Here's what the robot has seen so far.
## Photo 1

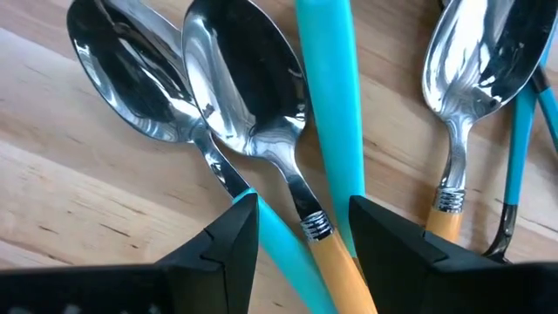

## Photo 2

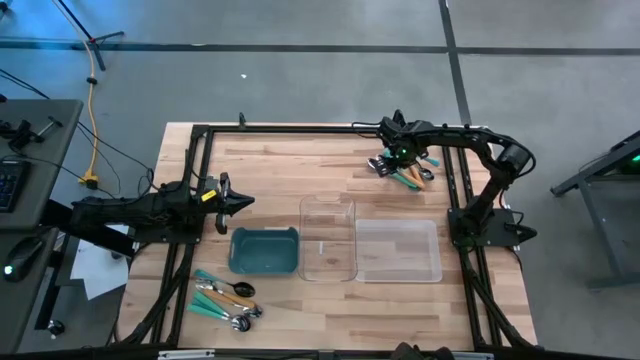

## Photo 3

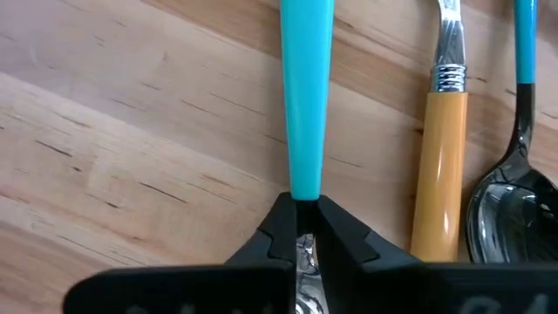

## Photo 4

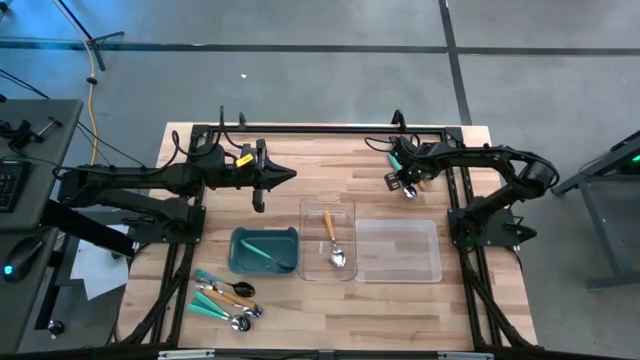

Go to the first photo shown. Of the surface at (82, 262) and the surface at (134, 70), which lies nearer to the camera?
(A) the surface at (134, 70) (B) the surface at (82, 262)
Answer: (A) the surface at (134, 70)
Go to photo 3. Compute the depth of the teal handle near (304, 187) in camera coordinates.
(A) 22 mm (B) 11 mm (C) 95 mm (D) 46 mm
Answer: (C) 95 mm
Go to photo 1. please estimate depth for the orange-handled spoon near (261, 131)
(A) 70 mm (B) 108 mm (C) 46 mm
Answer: (B) 108 mm
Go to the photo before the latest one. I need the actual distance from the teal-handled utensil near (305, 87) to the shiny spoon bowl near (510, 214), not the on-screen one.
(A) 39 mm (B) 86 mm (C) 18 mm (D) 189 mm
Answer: (B) 86 mm
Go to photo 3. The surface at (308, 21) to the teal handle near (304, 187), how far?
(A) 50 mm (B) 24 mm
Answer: (A) 50 mm
